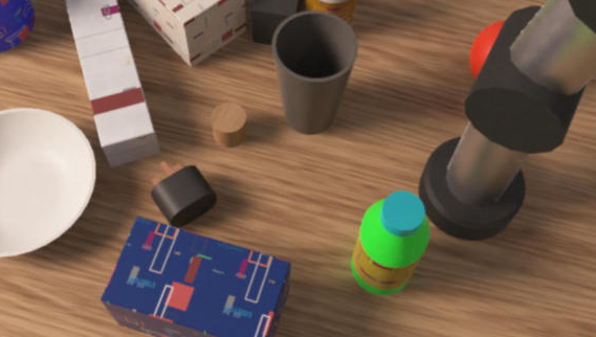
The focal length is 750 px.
Find the depth of the surface at (x=422, y=216). Answer in a sentence.
=> The depth of the surface at (x=422, y=216) is 20.7 inches.
Which one is farther, camera-wise: the bottle seen at (x=391, y=243) or the surface at (x=314, y=65)? Answer in a sentence.
=> For the bottle seen at (x=391, y=243) versus the surface at (x=314, y=65), the deeper object is the surface at (x=314, y=65).
What's the distance from my viewpoint to the box seen at (x=198, y=292)? Answer in a sentence.
=> The box seen at (x=198, y=292) sits 21.5 inches from the camera.
What's the as-the-crow-flies distance from the bottle seen at (x=391, y=243) to the surface at (x=486, y=100)? Answer in a sentence.
=> The distance from the bottle seen at (x=391, y=243) to the surface at (x=486, y=100) is 5.1 inches.
I want to know how far the surface at (x=2, y=239) is from the camera. Answer in a sentence.
=> The z-distance from the camera to the surface at (x=2, y=239) is 24.8 inches.
Given the surface at (x=486, y=100) and the surface at (x=309, y=8), return the one closer to the camera. Answer in a sentence.
=> Looking at the surface at (x=486, y=100) and the surface at (x=309, y=8), what sits nearer the lens is the surface at (x=486, y=100).
